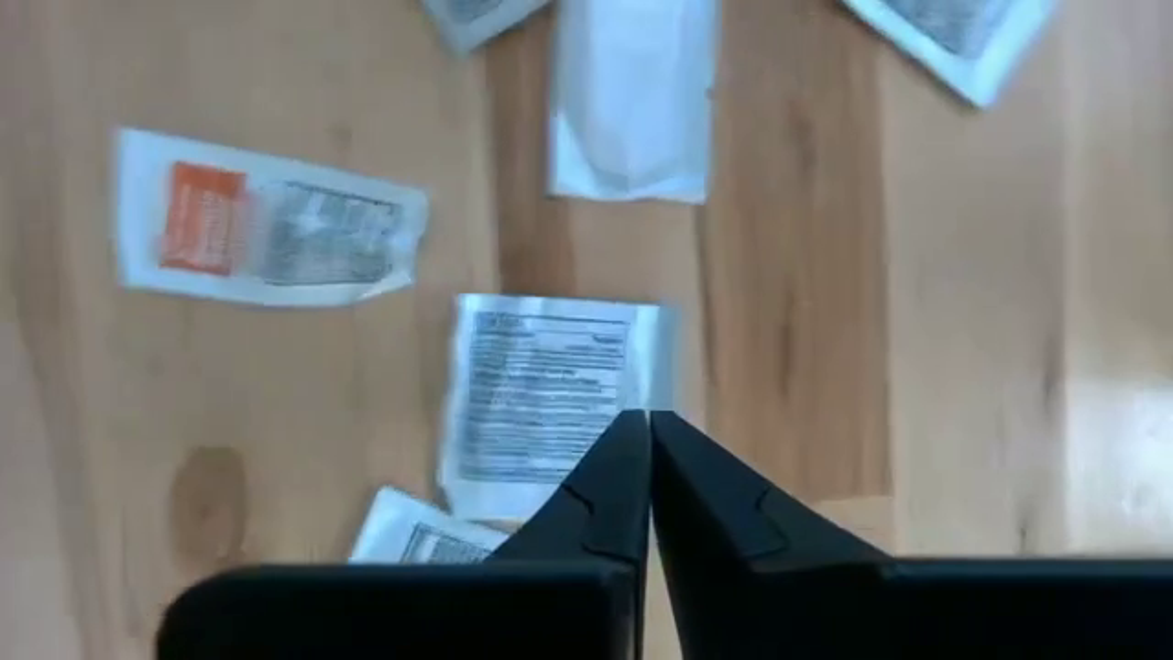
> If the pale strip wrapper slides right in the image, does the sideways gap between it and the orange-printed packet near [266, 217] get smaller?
no
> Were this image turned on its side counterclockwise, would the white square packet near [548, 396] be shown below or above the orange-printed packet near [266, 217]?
above
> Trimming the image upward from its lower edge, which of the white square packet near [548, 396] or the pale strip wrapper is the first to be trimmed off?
the white square packet
